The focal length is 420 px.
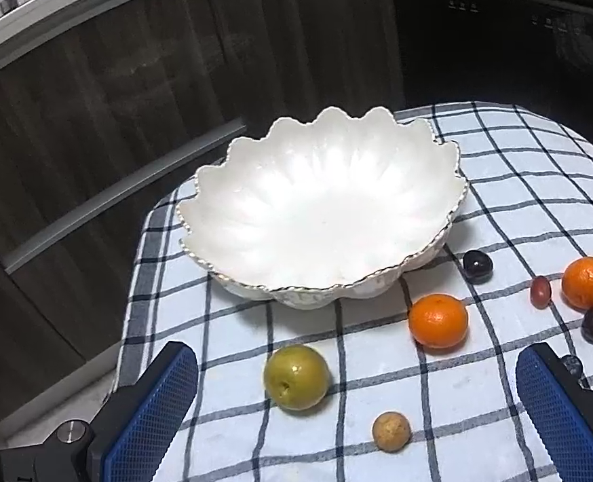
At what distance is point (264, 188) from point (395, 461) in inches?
13.31

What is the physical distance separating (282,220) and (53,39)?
0.516 meters

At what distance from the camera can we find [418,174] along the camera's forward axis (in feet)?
1.430

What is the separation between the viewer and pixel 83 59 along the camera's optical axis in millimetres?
602

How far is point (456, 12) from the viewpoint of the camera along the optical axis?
675mm

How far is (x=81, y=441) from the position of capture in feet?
0.234

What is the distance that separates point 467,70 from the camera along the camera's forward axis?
74.5cm

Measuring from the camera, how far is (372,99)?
3.198ft

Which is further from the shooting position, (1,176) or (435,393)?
(1,176)

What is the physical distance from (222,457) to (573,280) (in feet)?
1.000

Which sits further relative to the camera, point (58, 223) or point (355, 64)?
point (355, 64)

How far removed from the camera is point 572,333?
27.3cm

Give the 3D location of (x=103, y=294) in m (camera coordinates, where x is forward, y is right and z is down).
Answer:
(0.847, -0.429, 0.119)

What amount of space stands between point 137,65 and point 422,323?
0.647 meters

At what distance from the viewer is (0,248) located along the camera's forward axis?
0.669 m

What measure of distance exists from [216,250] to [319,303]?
13.1 centimetres

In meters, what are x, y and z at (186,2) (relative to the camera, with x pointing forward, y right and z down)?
(0.643, -0.210, -0.421)

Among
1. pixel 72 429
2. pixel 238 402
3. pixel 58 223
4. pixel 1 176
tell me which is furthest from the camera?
pixel 58 223

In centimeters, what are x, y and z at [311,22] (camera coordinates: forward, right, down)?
(78.7, 1.9, -45.6)

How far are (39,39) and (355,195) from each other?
582 millimetres

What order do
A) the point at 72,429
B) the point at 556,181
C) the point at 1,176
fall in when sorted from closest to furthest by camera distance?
the point at 72,429, the point at 556,181, the point at 1,176

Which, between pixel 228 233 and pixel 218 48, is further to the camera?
pixel 218 48

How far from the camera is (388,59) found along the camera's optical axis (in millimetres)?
918
